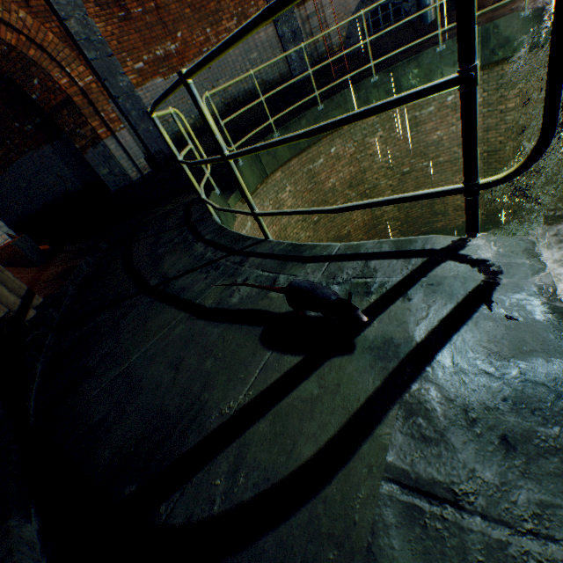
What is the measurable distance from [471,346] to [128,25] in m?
10.2

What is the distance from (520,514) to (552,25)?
1486 mm

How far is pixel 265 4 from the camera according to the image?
8.35 m

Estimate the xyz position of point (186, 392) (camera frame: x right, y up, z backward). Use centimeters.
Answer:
(-48, -56, -141)

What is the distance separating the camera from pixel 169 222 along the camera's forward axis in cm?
418

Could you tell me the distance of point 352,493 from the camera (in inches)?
32.7

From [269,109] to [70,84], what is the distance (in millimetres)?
5219

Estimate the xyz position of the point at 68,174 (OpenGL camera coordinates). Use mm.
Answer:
(-6447, 3230, -8508)

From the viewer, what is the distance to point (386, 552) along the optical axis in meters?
0.72

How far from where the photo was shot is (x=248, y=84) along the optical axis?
359 inches

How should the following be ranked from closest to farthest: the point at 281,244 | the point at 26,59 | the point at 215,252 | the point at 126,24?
the point at 281,244 < the point at 215,252 < the point at 26,59 < the point at 126,24

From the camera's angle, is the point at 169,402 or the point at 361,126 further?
the point at 361,126

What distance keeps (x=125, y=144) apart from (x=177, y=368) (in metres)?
7.67

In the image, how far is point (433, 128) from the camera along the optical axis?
24.7 ft

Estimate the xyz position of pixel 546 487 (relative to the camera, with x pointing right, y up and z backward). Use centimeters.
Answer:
(69, -53, -73)

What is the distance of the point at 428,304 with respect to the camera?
48.3 inches

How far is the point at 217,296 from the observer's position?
2.00 m

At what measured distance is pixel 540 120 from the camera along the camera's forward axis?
252 inches

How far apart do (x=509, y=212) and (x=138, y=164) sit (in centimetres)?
1040

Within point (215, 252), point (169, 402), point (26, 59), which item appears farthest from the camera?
point (26, 59)

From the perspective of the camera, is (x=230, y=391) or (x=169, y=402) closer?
(x=230, y=391)

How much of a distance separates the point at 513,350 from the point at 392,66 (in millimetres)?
7963

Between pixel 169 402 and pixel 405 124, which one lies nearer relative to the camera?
pixel 169 402
